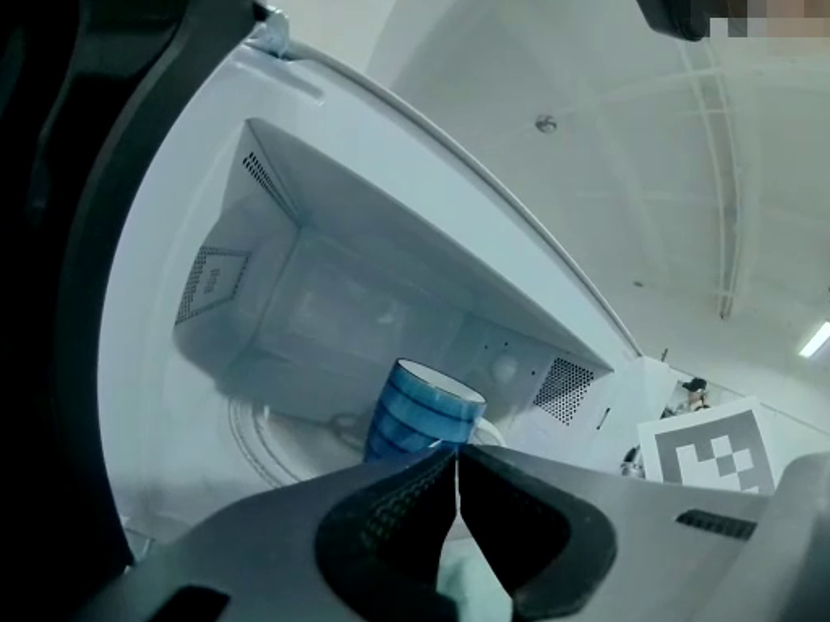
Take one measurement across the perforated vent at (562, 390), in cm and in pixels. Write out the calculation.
Actual size ≈ 5.5 cm
Opposite edges: (551, 414), (576, 364)
Apparent size = sqrt((576 - 551)^2 + (414 - 364)^2) = 56 px
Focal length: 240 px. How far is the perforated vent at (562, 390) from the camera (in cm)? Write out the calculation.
Distance from the camera = focal length * actual size / apparent size = 240 * 5.5 / 56 = 23.6 cm
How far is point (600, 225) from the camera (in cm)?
310.3
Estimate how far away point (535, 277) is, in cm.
12.1
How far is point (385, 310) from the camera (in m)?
0.355
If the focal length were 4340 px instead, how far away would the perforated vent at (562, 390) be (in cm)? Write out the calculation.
Distance from the camera = focal length * actual size / apparent size = 4340 * 5.5 / 56 = 426.2 cm
